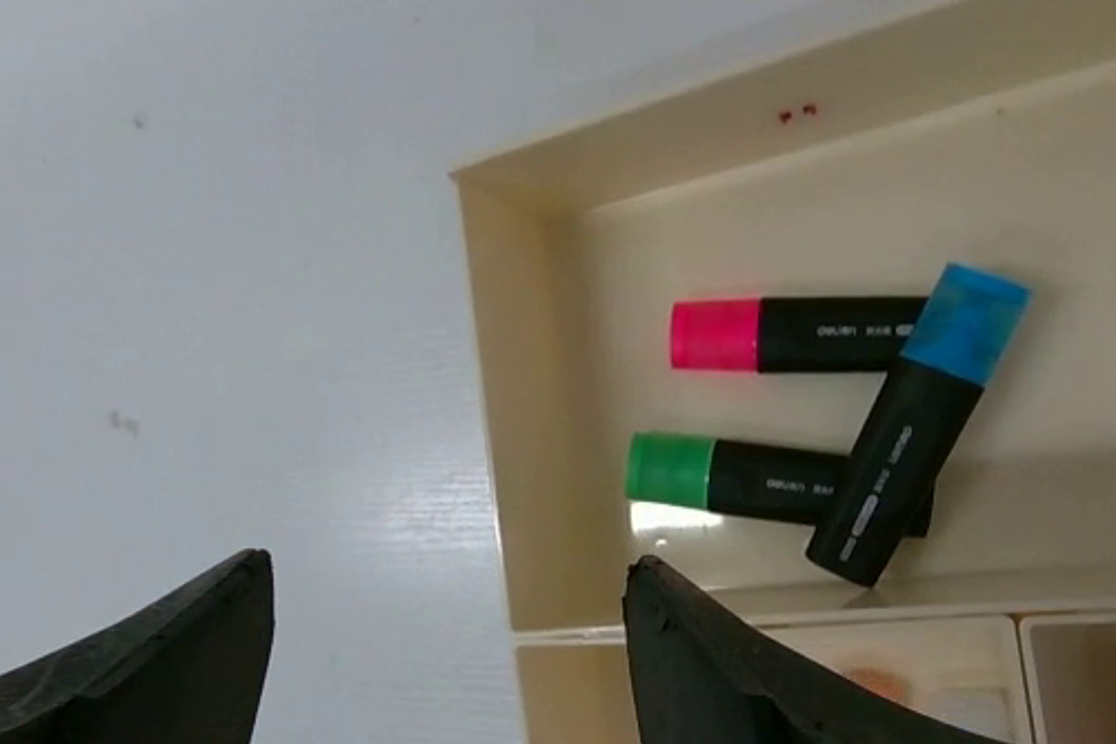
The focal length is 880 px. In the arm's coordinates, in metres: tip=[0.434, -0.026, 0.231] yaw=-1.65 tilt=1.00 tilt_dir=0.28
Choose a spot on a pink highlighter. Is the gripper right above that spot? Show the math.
Pink highlighter: at (768, 334)
Spot straight below the gripper: (727, 527)
Offset right in the picture ≈ 0.019 m
Offset up in the picture ≈ 0.070 m
Picture right, in the arm's axes = (cos(yaw), sin(yaw)) = (cos(-1.65), sin(-1.65)) = (-0.079, -0.997)
Picture up, in the arm's axes = (-sin(yaw), cos(yaw)) = (0.997, -0.079)
Move = offset right × picture right + offset up × picture up = 0.019 × (-0.079, -0.997) + 0.070 × (0.997, -0.079) = (0.068, -0.024) m
Target = tip + move = (0.434, -0.026) + (0.068, -0.024) = (0.502, -0.050) m
Distance to move = √(0.068² + (-0.024)²) = 0.072 m
Lined up (within 0.02 m)? 0.072 ≥ 0.02, so no
